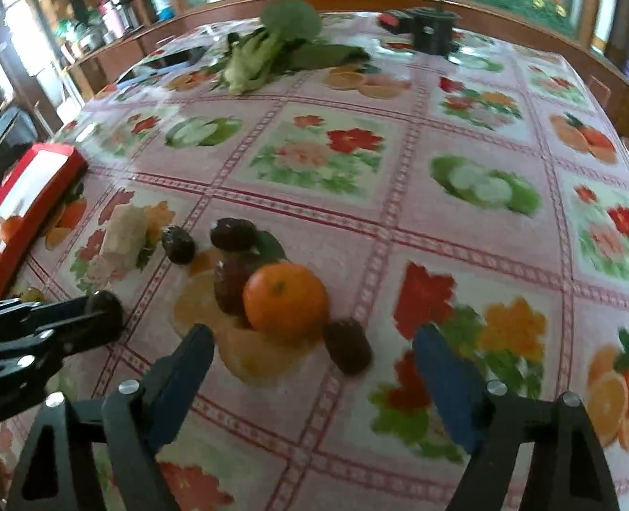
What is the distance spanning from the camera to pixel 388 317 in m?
0.134

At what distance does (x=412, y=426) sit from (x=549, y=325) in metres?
0.091

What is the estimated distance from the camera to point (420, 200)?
0.166 metres

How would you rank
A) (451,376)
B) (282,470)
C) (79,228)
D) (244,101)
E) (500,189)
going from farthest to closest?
1. (244,101)
2. (79,228)
3. (500,189)
4. (282,470)
5. (451,376)

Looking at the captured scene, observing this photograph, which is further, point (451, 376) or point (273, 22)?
point (273, 22)

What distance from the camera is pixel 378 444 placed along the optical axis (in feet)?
0.344

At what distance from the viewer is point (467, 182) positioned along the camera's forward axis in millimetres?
170

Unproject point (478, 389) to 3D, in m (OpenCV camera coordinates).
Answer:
(0.047, 0.039, 0.068)

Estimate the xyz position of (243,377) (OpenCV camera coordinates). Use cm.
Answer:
(-3.3, 5.8, 12.7)

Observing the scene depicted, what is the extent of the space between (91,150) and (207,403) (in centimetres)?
33.4

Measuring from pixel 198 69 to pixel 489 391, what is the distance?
0.454m

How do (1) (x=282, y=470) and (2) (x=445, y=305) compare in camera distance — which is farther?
(2) (x=445, y=305)

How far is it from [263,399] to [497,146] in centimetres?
23.5

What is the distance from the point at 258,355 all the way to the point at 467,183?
0.163 m

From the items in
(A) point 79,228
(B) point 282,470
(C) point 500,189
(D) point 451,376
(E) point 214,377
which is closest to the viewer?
(D) point 451,376

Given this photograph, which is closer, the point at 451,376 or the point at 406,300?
the point at 451,376

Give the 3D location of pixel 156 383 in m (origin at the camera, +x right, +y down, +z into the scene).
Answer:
(-0.045, 0.037, 0.069)

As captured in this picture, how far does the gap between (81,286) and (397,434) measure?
8.69 inches

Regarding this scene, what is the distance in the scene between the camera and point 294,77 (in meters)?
0.265

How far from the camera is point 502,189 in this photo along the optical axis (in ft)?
0.537

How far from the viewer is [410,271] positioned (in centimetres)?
14.4

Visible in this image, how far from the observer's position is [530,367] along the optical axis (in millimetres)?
108

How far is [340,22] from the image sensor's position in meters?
0.366
